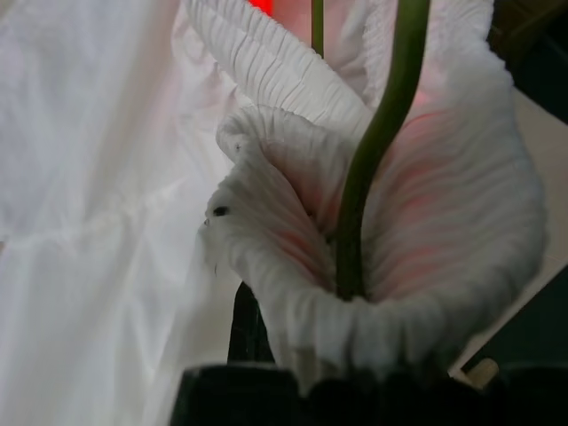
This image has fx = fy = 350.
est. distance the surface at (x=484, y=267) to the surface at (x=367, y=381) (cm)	4
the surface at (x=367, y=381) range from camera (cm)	7
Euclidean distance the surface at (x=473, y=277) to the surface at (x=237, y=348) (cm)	6
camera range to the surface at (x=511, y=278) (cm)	8
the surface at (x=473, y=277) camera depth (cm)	9
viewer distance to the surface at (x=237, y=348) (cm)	8
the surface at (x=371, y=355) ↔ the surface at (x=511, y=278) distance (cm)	4
